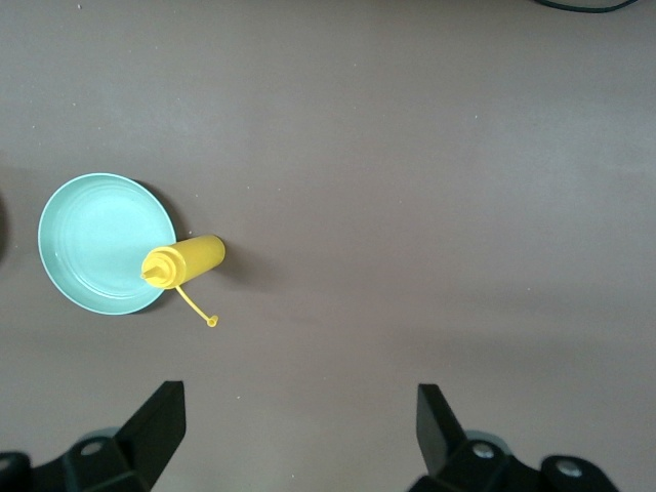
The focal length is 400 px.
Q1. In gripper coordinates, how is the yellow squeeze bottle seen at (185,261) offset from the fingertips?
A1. Left 13.8 cm / up 1.6 cm / forward 25.2 cm

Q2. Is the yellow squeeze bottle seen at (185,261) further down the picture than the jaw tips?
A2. No

